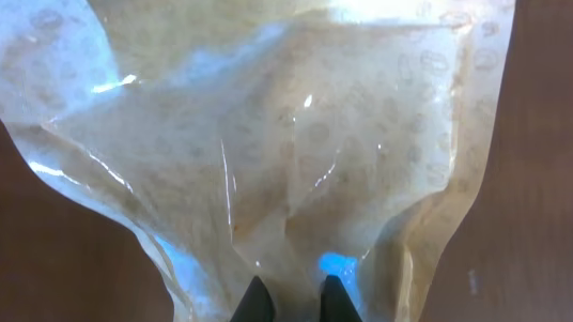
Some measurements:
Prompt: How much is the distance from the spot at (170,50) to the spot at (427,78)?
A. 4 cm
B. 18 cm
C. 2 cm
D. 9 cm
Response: B

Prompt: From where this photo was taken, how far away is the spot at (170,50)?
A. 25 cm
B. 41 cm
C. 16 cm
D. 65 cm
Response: A

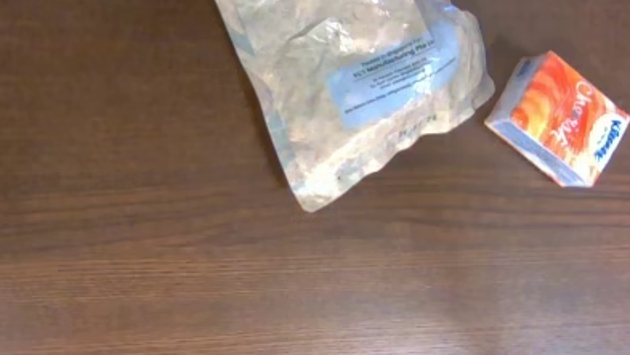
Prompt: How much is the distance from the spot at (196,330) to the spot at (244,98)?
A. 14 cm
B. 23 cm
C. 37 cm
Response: A

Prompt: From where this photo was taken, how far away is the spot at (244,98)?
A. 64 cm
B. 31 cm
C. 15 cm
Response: B

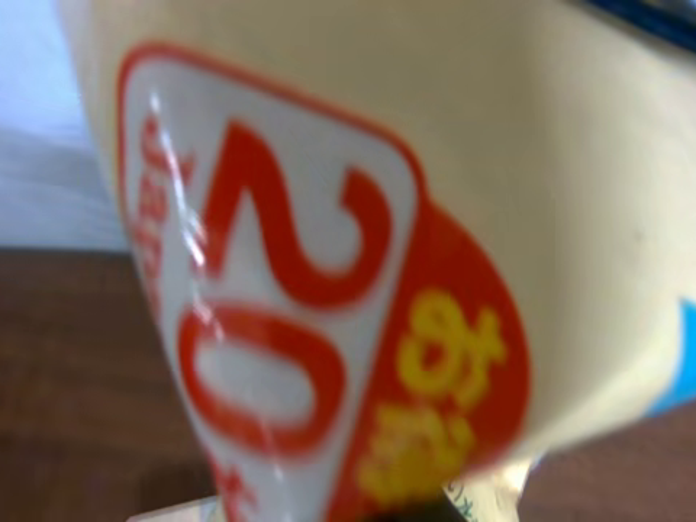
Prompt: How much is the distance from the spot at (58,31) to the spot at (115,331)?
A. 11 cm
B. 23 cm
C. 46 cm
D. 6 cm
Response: B

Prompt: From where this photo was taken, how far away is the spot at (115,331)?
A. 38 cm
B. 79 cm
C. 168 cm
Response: A

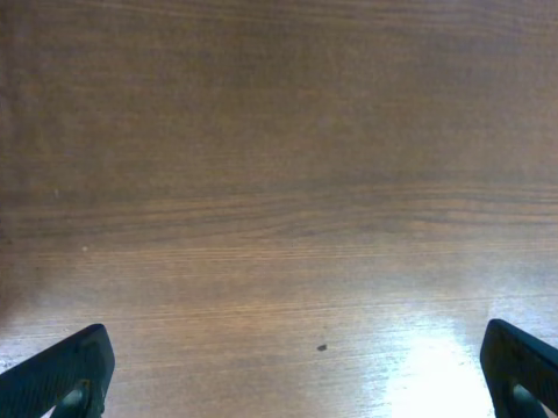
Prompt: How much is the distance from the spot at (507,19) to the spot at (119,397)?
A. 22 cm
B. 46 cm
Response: B

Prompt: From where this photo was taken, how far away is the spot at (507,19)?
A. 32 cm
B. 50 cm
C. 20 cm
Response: A

